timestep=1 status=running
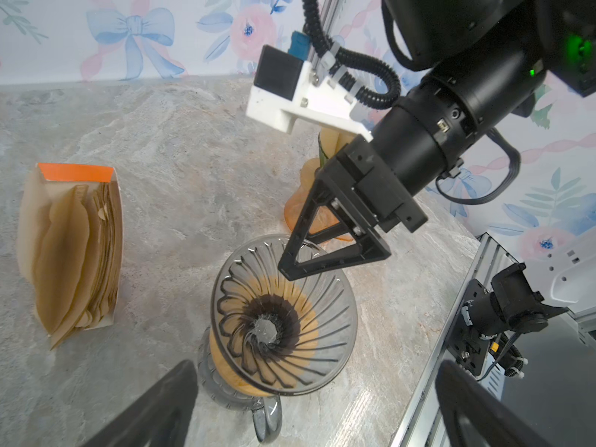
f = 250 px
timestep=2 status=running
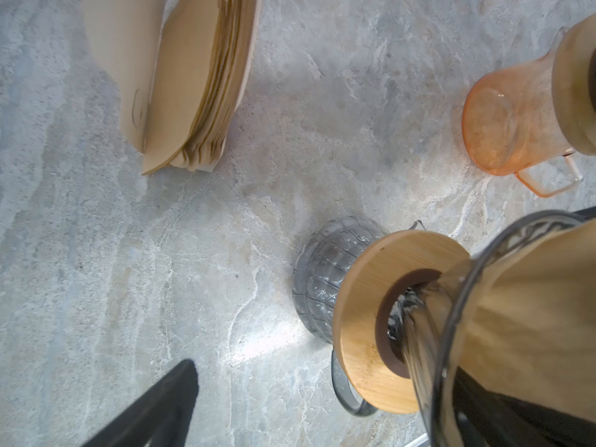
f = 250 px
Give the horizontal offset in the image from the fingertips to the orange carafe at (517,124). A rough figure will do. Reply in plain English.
Seen from the wrist camera, the orange carafe at (517,124) is offset from the fingertips by 7 inches right.

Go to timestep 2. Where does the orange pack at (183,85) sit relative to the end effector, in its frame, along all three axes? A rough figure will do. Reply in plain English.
The arm brings its fingertips to the orange pack at (183,85) by translating the gripper 3 inches left, 4 inches up and 5 inches forward.

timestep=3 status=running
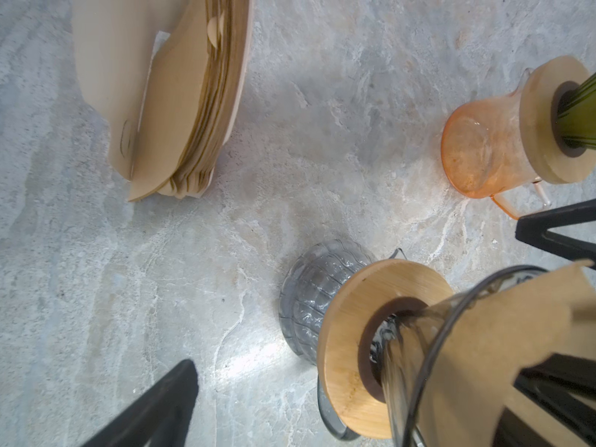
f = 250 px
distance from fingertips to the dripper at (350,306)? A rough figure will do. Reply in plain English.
The gap between the jaw tips and the dripper at (350,306) is about 2 inches.

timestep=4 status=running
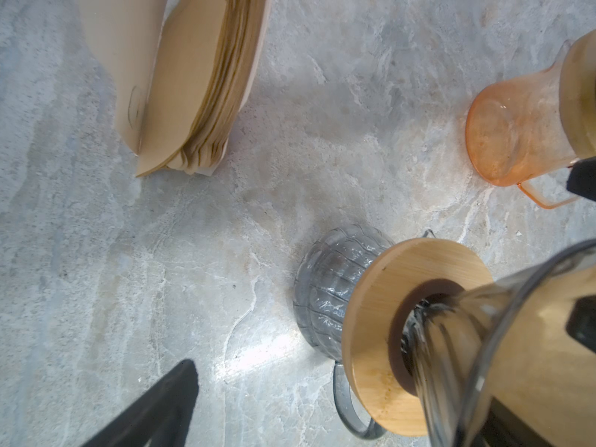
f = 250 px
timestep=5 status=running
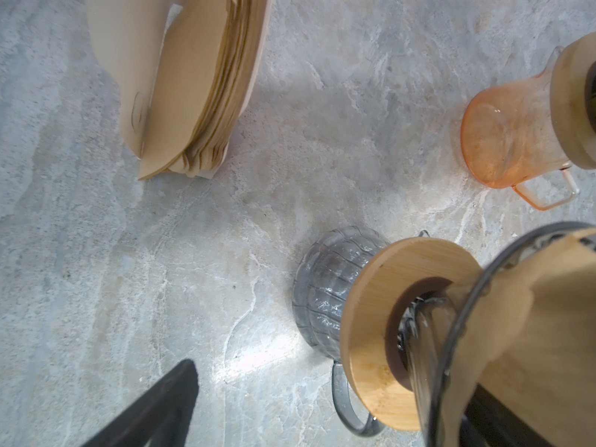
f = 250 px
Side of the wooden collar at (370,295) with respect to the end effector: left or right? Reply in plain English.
To center on the wooden collar at (370,295), the arm must translate right.

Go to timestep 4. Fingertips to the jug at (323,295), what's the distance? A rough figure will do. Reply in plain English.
Straight-line range from the fingertips to the jug at (323,295): 3 inches.

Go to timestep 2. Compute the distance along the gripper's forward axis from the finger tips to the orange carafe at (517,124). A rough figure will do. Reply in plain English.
The forward offset of the orange carafe at (517,124) from the gripper's fingertips along the gripper's axis is 7 inches.

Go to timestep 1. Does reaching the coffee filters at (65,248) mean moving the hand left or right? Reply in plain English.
To line up with the coffee filters at (65,248), the gripper must shift left.

